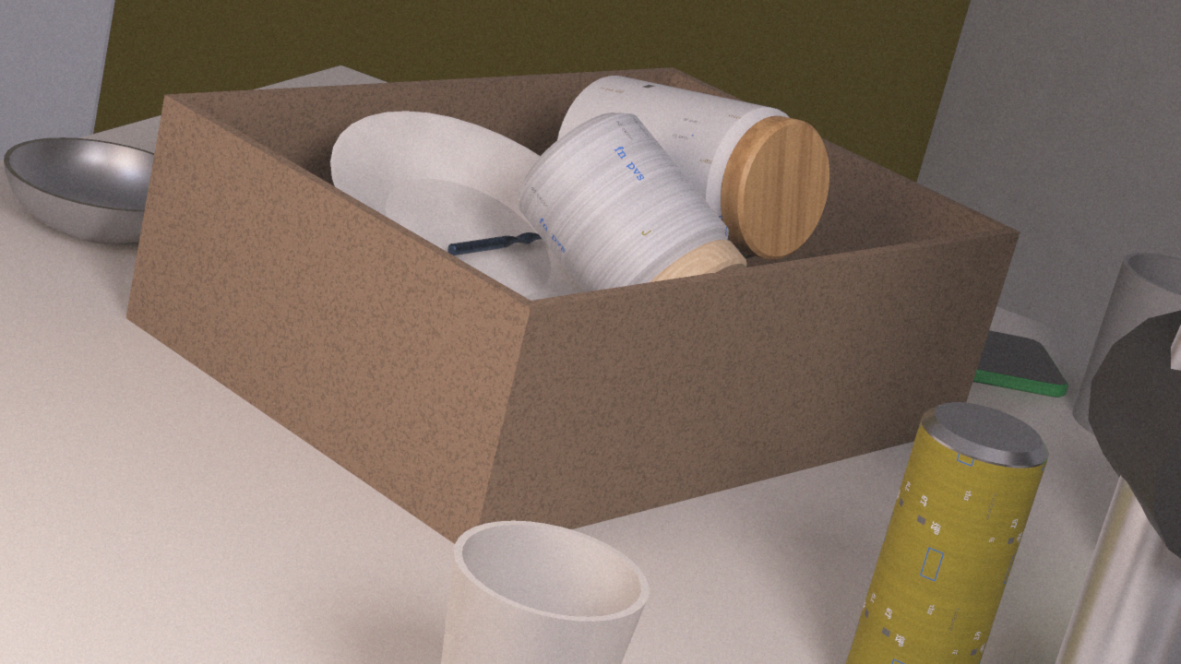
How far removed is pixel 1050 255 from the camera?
4325 mm

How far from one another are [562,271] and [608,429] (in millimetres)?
139

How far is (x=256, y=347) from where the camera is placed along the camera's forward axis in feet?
3.727

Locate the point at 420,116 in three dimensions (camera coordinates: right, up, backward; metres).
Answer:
(-0.088, 0.111, -1.228)

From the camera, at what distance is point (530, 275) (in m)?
1.191

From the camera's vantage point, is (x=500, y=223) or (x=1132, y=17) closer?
(x=500, y=223)

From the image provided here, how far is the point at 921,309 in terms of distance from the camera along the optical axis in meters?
1.243

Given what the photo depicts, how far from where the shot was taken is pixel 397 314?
106.6 cm

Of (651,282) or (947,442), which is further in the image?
(651,282)

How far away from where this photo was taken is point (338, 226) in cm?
108.6

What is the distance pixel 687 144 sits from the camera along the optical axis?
3.910 feet

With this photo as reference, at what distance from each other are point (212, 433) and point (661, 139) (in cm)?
27.4

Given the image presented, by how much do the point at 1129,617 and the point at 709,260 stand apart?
0.932 ft

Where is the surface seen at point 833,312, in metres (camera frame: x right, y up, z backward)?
(0.121, 0.010, -1.183)

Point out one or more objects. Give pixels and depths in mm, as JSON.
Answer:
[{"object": "bowl", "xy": [82, 182], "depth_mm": 1338}]

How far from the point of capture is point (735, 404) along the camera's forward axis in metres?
1.154

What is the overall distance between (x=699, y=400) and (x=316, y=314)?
185 millimetres
